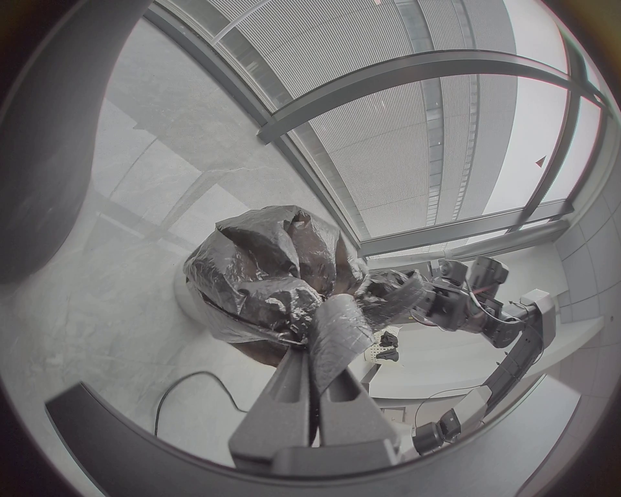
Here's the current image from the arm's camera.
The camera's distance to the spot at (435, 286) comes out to 0.201 meters.
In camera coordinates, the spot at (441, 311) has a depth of 0.184 meters.
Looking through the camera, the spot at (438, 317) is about 0.186 meters away.
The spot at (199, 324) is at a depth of 0.306 meters.
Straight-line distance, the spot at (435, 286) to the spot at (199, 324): 0.450 meters.
